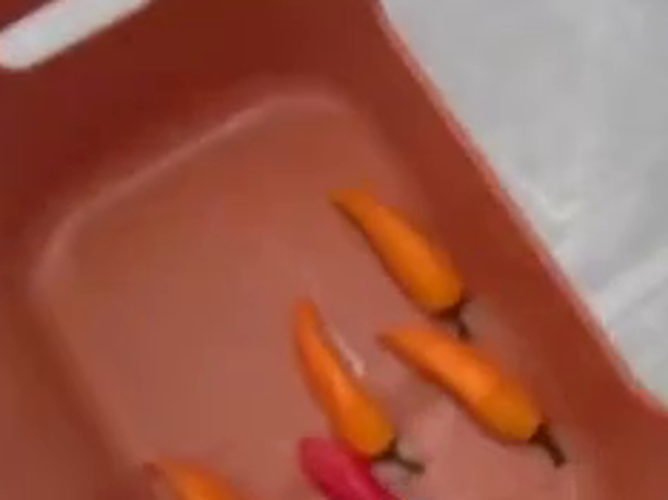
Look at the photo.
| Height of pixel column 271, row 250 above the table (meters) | 0.00 |
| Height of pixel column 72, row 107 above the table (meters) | 0.03 |
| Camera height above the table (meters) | 0.27 |
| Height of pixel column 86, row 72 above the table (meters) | 0.04 |
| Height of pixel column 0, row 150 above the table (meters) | 0.04 |
